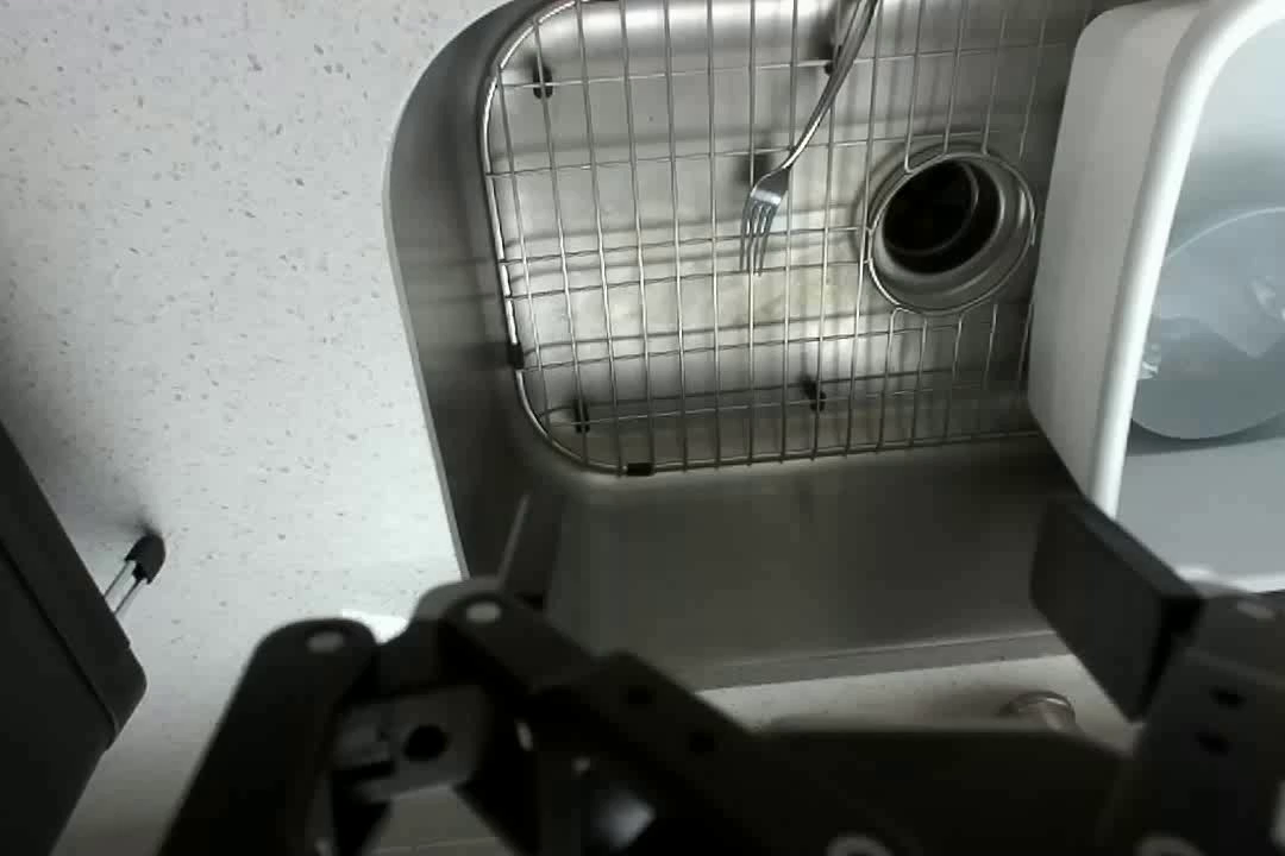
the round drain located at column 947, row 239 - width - 0.121 metres
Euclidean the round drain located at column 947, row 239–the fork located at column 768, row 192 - 0.146 metres
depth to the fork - 0.607 metres
